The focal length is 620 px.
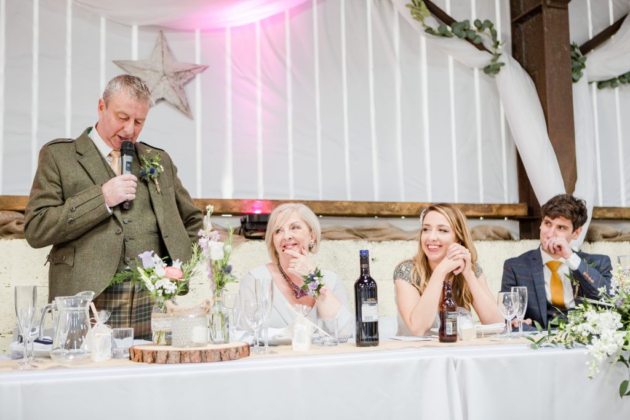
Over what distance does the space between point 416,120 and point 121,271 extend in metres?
2.70

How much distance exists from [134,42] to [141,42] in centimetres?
4

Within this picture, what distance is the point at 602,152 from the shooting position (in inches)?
189

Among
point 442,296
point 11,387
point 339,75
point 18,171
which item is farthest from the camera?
point 339,75

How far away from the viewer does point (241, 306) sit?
1.69 meters

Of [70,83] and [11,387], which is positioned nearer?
[11,387]

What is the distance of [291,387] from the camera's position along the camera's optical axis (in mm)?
1457

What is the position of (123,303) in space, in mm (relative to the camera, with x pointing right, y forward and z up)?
(-713, 2295, -349)

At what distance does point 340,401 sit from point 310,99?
2.94m

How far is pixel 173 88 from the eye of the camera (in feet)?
12.5

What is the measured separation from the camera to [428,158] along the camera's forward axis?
442cm

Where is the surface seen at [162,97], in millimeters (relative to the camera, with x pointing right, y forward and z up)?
(-942, 3807, 697)

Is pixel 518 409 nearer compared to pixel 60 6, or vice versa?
pixel 518 409

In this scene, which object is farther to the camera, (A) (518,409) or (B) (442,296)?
(B) (442,296)

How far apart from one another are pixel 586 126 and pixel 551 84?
38 cm

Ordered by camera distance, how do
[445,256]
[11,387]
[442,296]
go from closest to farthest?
[11,387]
[442,296]
[445,256]

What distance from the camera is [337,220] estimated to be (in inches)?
162

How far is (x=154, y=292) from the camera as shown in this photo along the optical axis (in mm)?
1665

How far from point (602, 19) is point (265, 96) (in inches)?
112

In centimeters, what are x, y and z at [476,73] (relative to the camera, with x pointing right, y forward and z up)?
(120, 457, 101)

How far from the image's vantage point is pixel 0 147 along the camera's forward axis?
3.51 m

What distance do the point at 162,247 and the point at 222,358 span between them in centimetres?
101

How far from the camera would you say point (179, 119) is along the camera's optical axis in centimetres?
387
